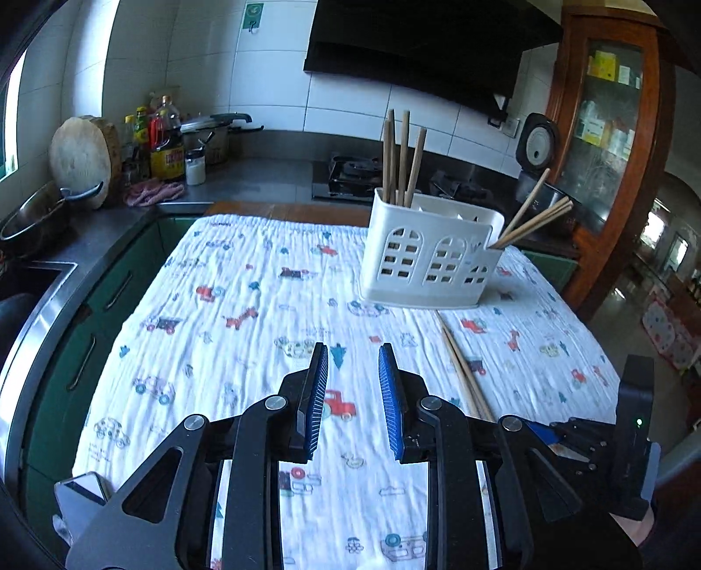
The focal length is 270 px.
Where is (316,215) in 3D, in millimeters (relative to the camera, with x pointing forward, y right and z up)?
(578, -81, 148)

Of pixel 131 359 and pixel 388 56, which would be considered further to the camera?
pixel 388 56

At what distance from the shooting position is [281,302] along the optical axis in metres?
0.343

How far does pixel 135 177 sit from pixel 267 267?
619mm

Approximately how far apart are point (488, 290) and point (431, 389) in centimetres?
26.0

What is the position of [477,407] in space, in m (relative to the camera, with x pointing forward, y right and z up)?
(0.250, 0.136, -0.135)

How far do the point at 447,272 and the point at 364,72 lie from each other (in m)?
0.909

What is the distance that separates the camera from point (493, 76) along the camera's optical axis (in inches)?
30.68

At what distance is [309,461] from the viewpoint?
0.624 feet

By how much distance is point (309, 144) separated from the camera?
99.0cm

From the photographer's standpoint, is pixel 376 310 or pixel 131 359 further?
pixel 376 310

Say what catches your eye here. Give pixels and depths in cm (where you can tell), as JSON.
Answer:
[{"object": "chopping block", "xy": [86, 158]}, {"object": "white plastic utensil holder", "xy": [432, 259], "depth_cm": 32.8}, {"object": "pot", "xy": [31, 219]}, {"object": "wooden cabinet", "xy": [609, 131]}, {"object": "table", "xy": [246, 307], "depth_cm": 32.5}]

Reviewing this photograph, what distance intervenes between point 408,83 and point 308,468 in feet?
3.837

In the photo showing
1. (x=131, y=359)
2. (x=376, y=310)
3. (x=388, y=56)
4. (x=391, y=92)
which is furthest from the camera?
(x=391, y=92)

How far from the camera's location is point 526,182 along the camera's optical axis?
925mm

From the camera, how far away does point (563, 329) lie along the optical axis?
386mm

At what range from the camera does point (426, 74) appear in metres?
0.810

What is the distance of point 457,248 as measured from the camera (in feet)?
1.052
